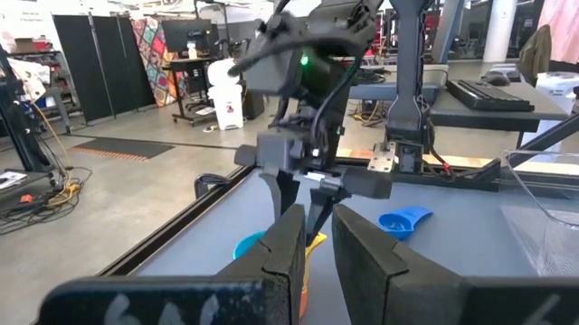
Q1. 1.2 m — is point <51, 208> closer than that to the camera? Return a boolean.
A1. false

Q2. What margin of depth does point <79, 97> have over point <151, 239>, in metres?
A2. 4.03 m

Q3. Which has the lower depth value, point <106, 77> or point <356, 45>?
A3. point <356, 45>

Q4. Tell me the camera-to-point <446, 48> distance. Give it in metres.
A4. 0.86 m

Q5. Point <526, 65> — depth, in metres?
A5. 3.15 m

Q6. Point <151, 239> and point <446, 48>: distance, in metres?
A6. 0.92 m

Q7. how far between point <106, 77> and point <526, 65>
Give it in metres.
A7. 5.86 m

